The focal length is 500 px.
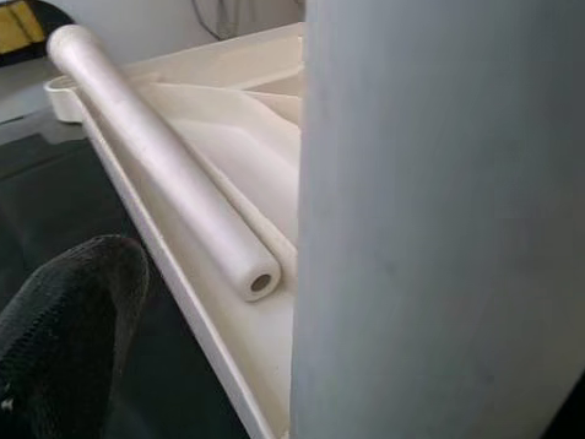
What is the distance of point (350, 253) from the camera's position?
0.202ft

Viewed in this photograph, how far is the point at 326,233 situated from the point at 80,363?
0.126 ft

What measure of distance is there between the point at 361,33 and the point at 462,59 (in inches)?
0.43

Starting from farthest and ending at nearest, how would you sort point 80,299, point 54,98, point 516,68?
point 54,98, point 80,299, point 516,68

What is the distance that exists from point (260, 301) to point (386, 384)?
136 mm

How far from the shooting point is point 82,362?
0.224ft

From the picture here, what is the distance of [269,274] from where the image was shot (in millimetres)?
201

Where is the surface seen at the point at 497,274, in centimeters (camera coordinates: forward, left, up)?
(5.9, -2.3, -0.6)

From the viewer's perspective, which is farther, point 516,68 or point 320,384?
point 320,384

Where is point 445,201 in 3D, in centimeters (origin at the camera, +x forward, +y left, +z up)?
(5.7, -1.7, 0.2)

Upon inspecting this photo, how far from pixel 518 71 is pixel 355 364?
40 millimetres

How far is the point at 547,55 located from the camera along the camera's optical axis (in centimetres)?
4.8

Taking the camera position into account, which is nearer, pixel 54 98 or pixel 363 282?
pixel 363 282

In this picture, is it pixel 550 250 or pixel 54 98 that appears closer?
pixel 550 250

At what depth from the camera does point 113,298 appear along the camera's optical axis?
79mm

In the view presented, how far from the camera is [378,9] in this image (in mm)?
51

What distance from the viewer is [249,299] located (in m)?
0.198

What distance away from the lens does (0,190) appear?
34.2 centimetres

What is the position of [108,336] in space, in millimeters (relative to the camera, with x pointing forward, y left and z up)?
(75, 28, -18)

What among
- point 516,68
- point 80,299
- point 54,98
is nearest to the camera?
point 516,68

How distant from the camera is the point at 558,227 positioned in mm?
57

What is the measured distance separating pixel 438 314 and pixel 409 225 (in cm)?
1.1
